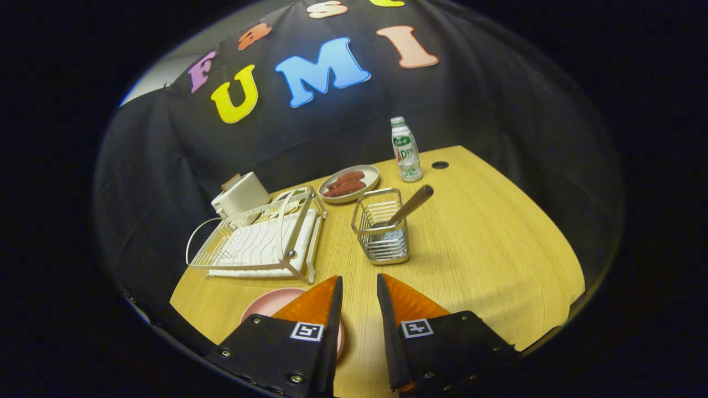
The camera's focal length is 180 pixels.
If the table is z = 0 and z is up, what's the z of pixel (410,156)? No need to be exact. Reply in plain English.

Its height is 4 inches.

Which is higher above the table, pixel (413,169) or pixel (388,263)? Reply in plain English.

Pixel (413,169) is higher.

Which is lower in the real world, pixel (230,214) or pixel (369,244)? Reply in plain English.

It's pixel (369,244).

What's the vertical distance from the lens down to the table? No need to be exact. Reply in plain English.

The camera is at 10 inches.

